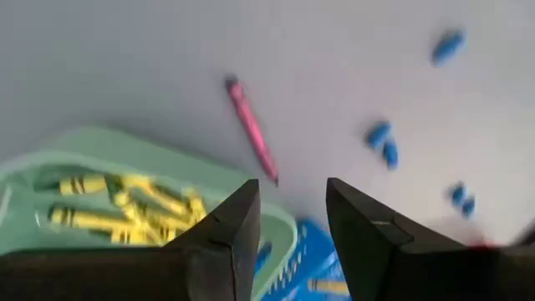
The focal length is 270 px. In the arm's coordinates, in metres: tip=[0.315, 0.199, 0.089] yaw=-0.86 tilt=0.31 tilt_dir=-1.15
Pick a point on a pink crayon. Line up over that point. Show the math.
Pink crayon: at (235, 88)
Going straight down, the gripper lands at: (245, 122)
Error right in the picture ≈ -0.006 m
Error up in the picture ≈ 0.024 m
Picture right, in the arm's axes = (cos(yaw), sin(yaw)) = (cos(-0.86), sin(-0.86)) = (0.652, -0.758)
Picture up, in the arm's axes = (-sin(yaw), cos(yaw)) = (0.758, 0.652)
Move = error right × picture right + error up × picture up = -0.006 × (0.652, -0.758) + 0.024 × (0.758, 0.652) = (0.014, 0.020) m
Target = tip + move = (0.315, 0.199) + (0.014, 0.020) = (0.329, 0.219) m
Distance to move = √(0.014² + 0.020²) = 0.024 m
Lined up before moving (within 0.02 m)? 0.024 ≥ 0.02, so no
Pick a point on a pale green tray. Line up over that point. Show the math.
Pale green tray: at (27, 234)
Going straight down, the gripper lands at: (245, 122)
Error right in the picture ≈ -0.142 m
Error up in the picture ≈ -0.058 m
Picture right, in the arm's axes = (cos(yaw), sin(yaw)) = (cos(-0.86), sin(-0.86)) = (0.652, -0.758)
Picture up, in the arm's axes = (-sin(yaw), cos(yaw)) = (0.758, 0.652)
Move = error right × picture right + error up × picture up = -0.142 × (0.652, -0.758) + (-0.058) × (0.758, 0.652) = (-0.137, 0.070) m
Target = tip + move = (0.315, 0.199) + (-0.137, 0.070) = (0.178, 0.269) m
Distance to move = √((-0.137)² + 0.070²) = 0.154 m
Lined up before moving (within 0.02 m)? 0.154 ≥ 0.02, so no
